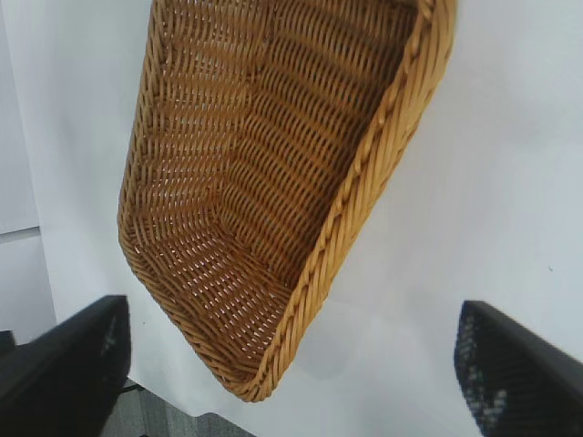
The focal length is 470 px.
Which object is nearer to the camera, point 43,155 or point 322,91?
point 322,91

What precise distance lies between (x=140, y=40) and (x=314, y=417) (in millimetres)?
371

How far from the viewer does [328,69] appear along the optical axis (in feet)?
1.023

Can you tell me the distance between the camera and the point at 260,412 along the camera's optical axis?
423mm

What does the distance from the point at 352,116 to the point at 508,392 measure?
23.0cm

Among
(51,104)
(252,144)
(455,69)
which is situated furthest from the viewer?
(51,104)

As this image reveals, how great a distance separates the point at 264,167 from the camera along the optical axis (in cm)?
36.1

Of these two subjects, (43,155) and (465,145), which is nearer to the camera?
(465,145)

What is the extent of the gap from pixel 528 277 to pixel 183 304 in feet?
0.744

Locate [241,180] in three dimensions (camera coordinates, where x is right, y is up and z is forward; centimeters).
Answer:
(-4.2, 2.2, 37.6)

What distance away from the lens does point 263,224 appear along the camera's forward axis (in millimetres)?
370

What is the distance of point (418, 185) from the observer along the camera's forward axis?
28.4 cm

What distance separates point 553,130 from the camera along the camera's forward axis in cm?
23.5

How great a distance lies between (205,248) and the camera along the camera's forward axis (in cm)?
37.1

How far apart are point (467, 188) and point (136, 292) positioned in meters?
0.400

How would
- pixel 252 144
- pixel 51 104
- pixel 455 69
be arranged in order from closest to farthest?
1. pixel 455 69
2. pixel 252 144
3. pixel 51 104

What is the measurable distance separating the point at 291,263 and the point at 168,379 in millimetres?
261

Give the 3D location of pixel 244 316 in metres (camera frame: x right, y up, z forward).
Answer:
(-0.036, -0.079, 0.339)

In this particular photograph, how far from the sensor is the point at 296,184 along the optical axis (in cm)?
34.4

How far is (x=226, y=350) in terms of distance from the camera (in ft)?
1.020

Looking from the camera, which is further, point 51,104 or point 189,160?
point 51,104

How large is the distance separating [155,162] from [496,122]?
0.222 m

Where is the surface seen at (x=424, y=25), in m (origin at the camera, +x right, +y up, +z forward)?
(0.051, 0.072, 0.184)
